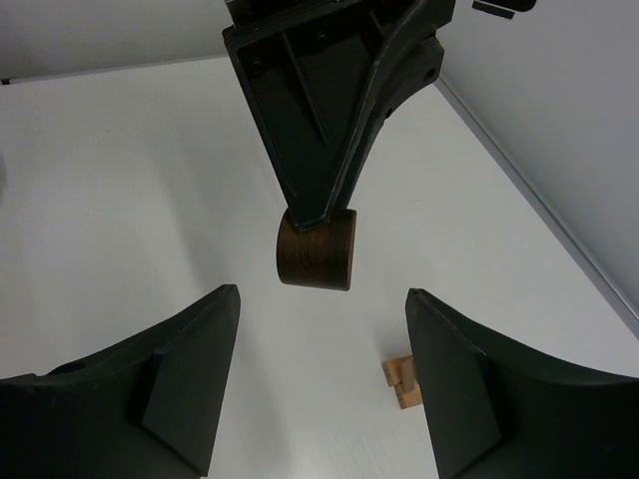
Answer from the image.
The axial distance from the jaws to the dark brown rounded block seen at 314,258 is 0.6 in.
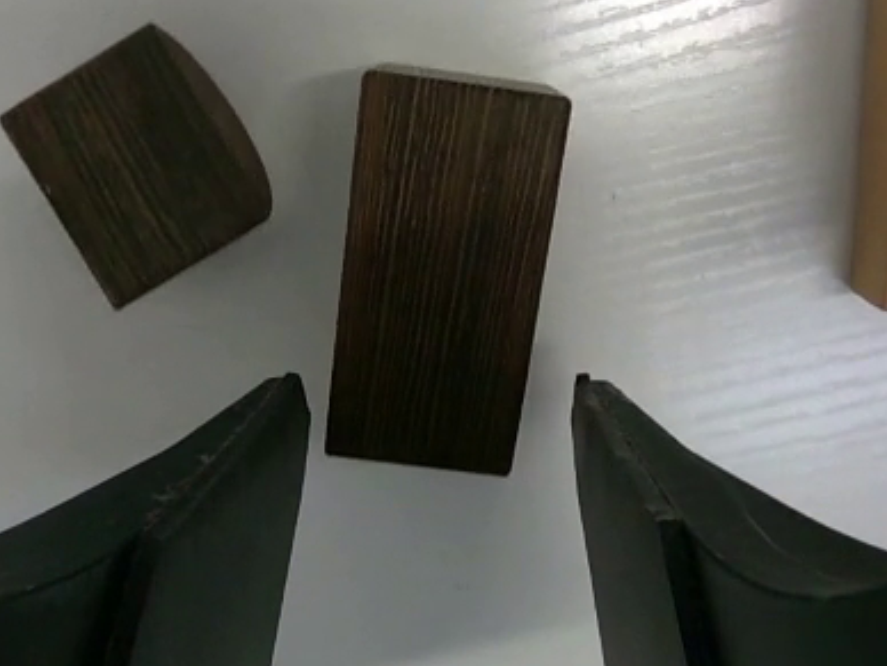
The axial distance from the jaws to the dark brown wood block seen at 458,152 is 0.6 in.
